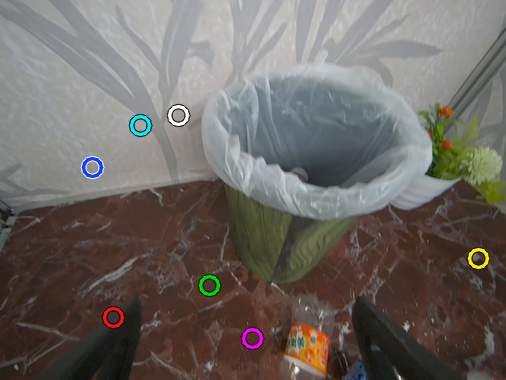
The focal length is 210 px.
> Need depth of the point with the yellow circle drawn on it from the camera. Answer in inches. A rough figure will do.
18 in
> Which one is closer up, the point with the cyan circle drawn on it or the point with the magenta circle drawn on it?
The point with the magenta circle drawn on it
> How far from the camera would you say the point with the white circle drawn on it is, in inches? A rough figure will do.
17 in
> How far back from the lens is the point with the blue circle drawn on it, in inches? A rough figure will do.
19 in
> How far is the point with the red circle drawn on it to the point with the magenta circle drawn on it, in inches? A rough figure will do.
13 in
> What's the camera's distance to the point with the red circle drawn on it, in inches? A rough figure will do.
3 in
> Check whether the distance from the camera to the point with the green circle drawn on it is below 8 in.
No
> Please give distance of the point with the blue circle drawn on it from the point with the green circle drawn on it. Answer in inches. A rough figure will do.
14 in
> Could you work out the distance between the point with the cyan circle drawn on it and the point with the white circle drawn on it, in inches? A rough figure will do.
3 in
